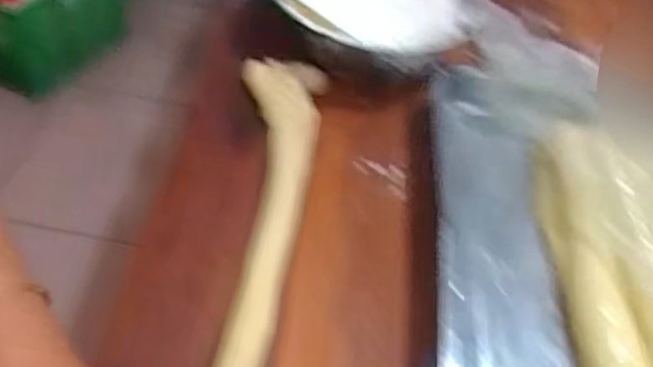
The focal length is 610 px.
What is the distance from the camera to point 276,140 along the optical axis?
21.43 inches

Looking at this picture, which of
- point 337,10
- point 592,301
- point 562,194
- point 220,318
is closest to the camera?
point 220,318

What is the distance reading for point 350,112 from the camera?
61.1cm

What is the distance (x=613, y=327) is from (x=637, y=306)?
32 millimetres

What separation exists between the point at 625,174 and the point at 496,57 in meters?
0.16

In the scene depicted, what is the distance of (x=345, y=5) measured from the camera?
739 mm

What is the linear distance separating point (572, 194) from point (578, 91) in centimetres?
10.7

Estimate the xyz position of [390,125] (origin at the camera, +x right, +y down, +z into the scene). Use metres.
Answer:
(0.064, -0.058, 0.601)

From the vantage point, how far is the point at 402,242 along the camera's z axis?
0.52 meters

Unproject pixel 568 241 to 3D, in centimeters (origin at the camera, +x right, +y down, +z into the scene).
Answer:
(20.6, 4.9, 52.0)

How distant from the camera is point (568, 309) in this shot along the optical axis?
1.606 feet

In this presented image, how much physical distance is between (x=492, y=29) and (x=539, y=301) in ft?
0.88

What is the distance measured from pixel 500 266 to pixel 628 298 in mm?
99

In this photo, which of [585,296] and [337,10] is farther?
[337,10]

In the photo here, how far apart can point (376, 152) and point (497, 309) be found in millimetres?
180

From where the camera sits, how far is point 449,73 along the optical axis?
0.60 m

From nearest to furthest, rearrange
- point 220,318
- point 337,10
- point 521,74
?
point 220,318 < point 521,74 < point 337,10

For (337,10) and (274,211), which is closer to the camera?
(274,211)

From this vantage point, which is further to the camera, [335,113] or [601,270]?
[335,113]

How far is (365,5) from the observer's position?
739 mm

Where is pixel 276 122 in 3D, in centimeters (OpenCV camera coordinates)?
(-4.6, -5.7, 56.0)

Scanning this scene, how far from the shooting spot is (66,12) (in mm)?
1505

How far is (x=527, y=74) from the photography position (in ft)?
1.94
